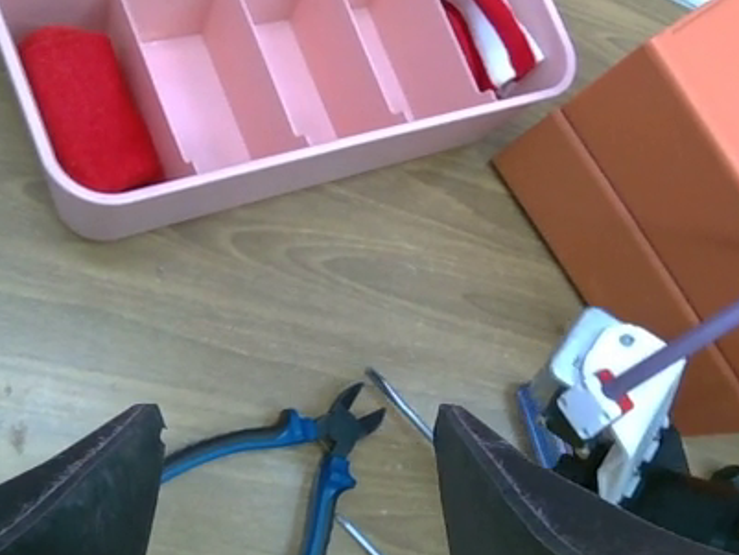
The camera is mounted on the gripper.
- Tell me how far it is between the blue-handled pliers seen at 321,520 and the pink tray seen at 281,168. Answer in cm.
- roughly 18.3 cm
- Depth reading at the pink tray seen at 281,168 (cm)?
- I'd say 36.0 cm.
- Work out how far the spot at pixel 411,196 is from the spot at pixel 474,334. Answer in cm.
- My estimate is 9.7 cm.
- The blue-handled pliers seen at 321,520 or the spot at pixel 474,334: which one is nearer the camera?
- The blue-handled pliers seen at 321,520, I think.
